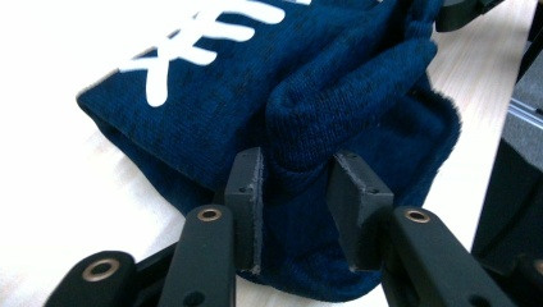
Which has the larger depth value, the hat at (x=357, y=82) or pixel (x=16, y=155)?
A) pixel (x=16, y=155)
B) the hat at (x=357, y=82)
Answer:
A
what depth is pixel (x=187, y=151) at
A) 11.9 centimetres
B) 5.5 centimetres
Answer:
A
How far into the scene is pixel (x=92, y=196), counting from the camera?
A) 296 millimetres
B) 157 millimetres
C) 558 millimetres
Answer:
B
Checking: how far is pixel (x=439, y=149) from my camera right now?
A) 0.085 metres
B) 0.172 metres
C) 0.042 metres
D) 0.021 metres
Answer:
B
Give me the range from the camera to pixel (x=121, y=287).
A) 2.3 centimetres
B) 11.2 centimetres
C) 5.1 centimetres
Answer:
C
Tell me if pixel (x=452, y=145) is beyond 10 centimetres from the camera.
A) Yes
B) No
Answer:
A
